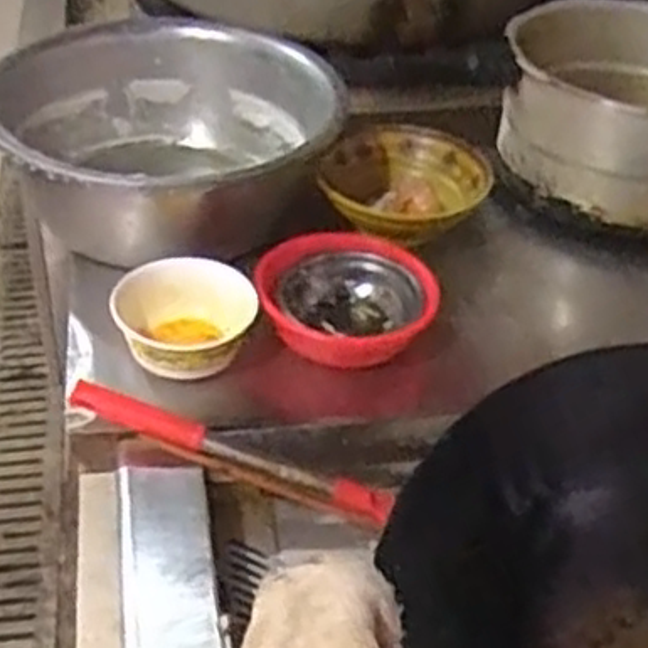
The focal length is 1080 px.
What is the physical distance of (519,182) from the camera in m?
1.263

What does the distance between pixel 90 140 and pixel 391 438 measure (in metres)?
0.567

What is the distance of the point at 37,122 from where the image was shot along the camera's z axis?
4.086 feet

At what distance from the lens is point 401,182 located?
124.1 cm

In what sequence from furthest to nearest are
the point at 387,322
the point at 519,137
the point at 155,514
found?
the point at 519,137
the point at 387,322
the point at 155,514

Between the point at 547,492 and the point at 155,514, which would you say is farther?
the point at 155,514

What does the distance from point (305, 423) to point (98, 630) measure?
873 mm

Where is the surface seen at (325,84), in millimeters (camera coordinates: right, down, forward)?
(1, -271, 1218)

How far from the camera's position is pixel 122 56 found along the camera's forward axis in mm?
1257

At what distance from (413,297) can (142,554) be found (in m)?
0.373

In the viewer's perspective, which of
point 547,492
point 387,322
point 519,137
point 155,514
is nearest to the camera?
point 547,492

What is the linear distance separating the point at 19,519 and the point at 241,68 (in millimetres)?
974

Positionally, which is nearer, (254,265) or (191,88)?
(254,265)

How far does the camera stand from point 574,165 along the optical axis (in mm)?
1210

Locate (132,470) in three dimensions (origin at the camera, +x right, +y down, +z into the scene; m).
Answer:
(-0.173, 0.132, 0.959)

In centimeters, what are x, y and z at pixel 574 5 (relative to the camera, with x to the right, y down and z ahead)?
(28.8, -36.8, 126.7)

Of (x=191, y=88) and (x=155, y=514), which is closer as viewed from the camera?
(x=155, y=514)

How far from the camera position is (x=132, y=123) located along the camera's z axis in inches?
51.63

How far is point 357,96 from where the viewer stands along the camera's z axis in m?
1.563

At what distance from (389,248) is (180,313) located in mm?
226

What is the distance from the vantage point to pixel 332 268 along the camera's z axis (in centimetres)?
112.1

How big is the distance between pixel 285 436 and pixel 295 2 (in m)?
0.744

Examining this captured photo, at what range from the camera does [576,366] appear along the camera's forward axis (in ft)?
2.739
